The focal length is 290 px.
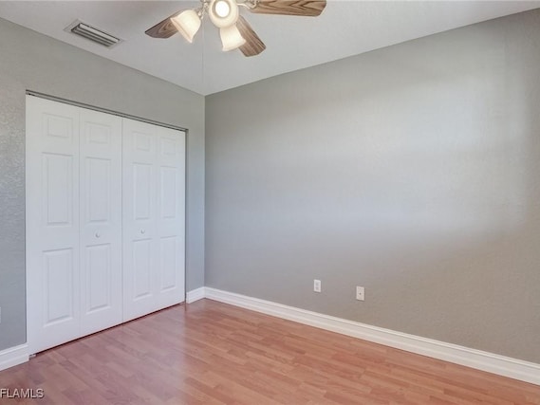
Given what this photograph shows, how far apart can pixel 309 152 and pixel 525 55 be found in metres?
1.68

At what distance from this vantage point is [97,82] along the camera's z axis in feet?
8.49

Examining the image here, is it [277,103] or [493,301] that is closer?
[493,301]

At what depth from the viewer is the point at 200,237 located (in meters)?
3.54

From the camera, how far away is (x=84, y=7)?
1970 mm

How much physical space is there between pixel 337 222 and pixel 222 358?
1449 mm

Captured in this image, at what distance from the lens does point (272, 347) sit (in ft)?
7.64

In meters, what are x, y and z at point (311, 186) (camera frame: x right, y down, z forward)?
(0.41, -0.16, 2.75)

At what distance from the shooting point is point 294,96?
9.36 ft

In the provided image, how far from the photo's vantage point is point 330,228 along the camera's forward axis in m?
2.64

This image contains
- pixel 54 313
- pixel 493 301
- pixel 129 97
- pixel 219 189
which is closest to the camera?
pixel 493 301

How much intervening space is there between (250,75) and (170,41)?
0.85 metres

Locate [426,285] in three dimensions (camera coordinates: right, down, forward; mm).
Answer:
(1217, 640, 2178)

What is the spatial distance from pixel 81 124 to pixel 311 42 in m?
2.05

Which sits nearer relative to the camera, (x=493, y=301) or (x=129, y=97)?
(x=493, y=301)

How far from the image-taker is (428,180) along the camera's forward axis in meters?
2.17

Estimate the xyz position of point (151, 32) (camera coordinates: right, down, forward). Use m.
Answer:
(-0.68, -0.99, 1.70)

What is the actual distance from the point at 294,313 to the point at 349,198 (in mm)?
1269

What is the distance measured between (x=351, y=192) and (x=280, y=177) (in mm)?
768

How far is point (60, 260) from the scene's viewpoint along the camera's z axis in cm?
241

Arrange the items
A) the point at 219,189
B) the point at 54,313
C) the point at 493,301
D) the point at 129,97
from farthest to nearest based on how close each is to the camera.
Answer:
the point at 219,189 → the point at 129,97 → the point at 54,313 → the point at 493,301

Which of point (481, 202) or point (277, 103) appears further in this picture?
point (277, 103)

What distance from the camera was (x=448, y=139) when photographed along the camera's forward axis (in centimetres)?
209
